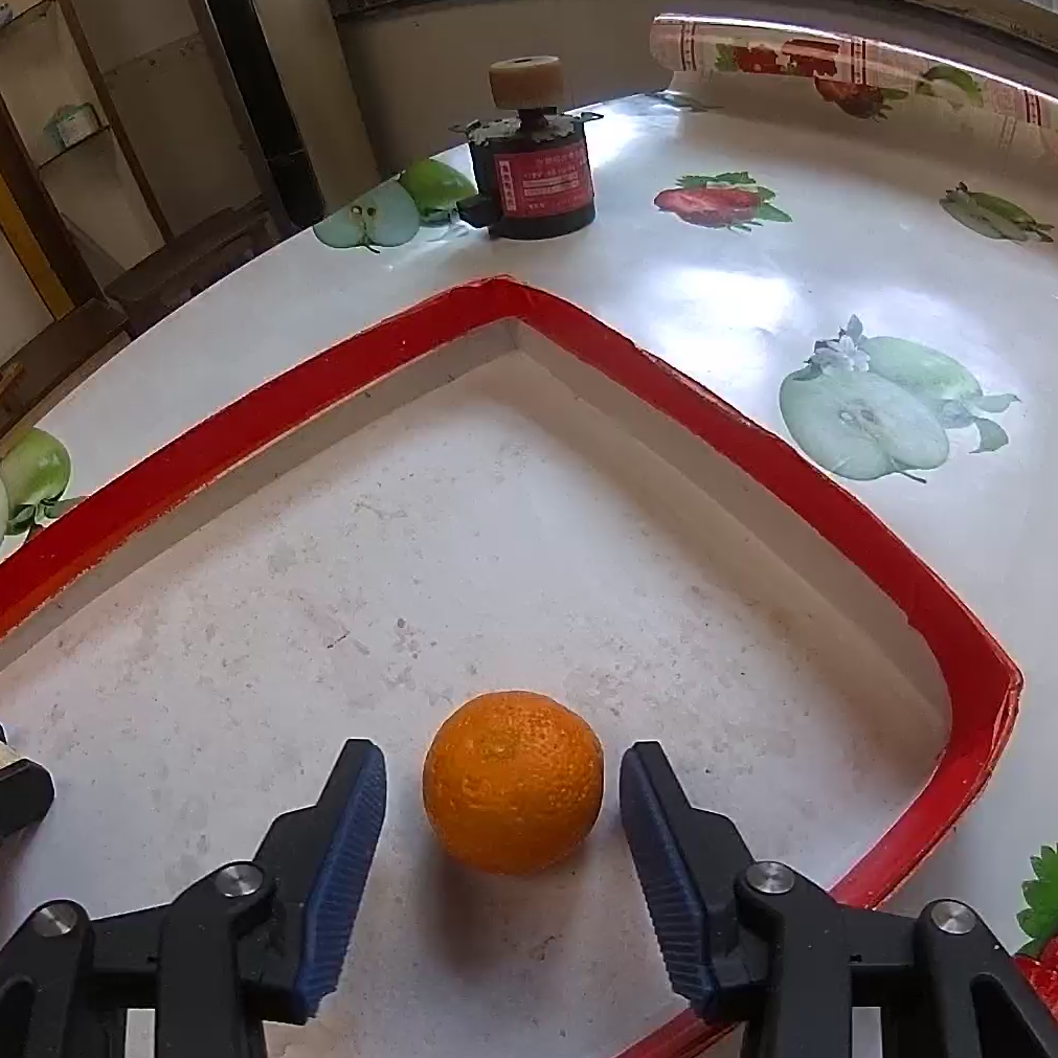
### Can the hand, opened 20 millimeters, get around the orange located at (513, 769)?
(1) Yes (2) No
(2)

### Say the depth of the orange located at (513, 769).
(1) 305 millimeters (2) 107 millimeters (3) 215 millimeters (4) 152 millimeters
(2)

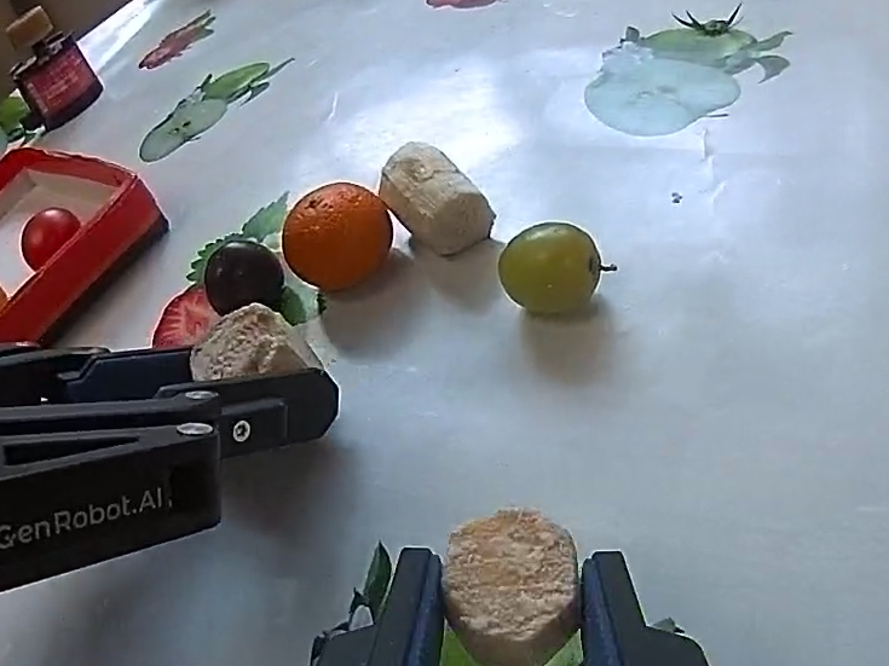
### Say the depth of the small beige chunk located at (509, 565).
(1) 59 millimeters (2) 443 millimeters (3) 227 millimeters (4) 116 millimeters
(4)

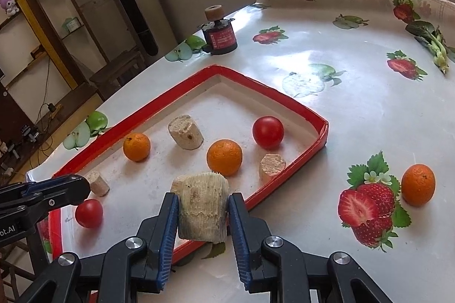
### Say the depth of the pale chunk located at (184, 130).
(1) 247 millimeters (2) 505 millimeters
(1)

